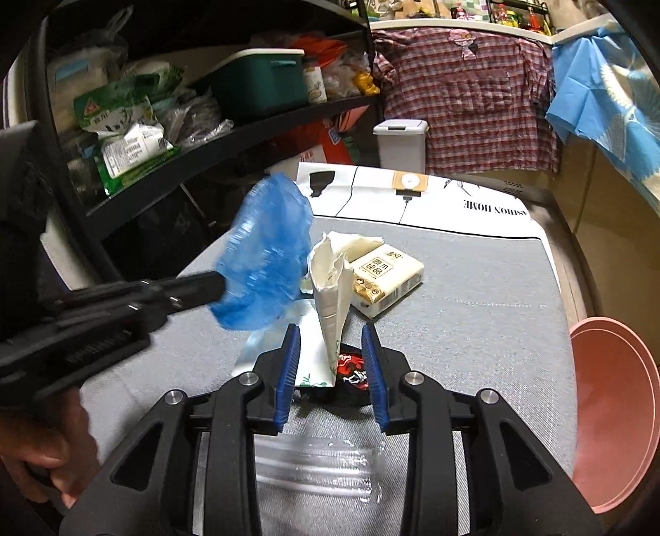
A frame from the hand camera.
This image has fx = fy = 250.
The small white bin located at [402, 142] is how far from the camera? Reply in plain English.
About 82.4 centimetres.

What's the depth of the upright torn white paper wrapper located at [330, 280] in this frame? Reply in plain English.
Its depth is about 13.9 centimetres.

What's the camera depth reading for the spot at pixel [398, 441]? Reply in plain English.
Roughly 13.6 centimetres.

Find the difference in distance from the camera, the spot at pixel [397, 160] versus the cream box located at [387, 276]. Reply in plain English.
Roughly 66.3 centimetres farther from the camera.

Depth to the plaid shirt located at [466, 98], please. Reply in plain English.
Close to 74.5 centimetres.

depth of the spot at pixel [138, 308]
Reply in plain English.
Its depth is about 7.3 centimetres.

does the spot at pixel [406, 99] sit further than 50 centimetres away from the lens
Write 1 for yes and 0 for no.
1

Need depth of the spot at pixel [479, 126] from the camera. Reply in plain English.
Looks like 79.5 centimetres.

